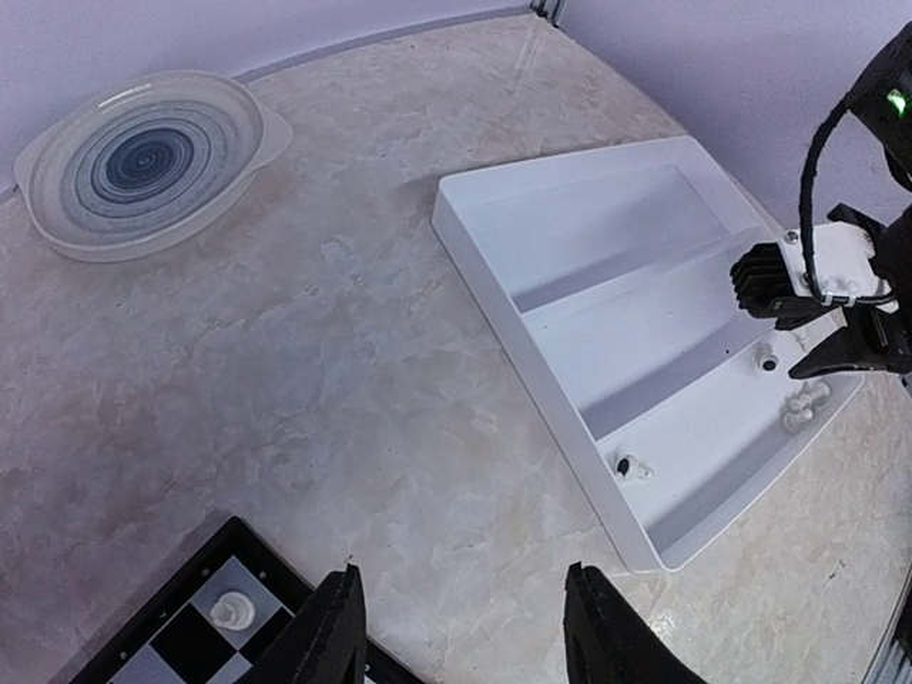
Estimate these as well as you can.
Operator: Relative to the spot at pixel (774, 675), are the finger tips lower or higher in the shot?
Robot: The finger tips are higher in the shot.
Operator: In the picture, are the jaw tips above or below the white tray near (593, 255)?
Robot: The jaw tips appear below the white tray near (593, 255) in the picture.
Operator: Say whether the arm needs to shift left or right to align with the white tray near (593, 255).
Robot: From the hand's current position, the white tray near (593, 255) is to the right.
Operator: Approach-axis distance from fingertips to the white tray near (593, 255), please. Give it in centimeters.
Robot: The fingertips would draw even with the white tray near (593, 255) after a forward move of 27.9 cm.
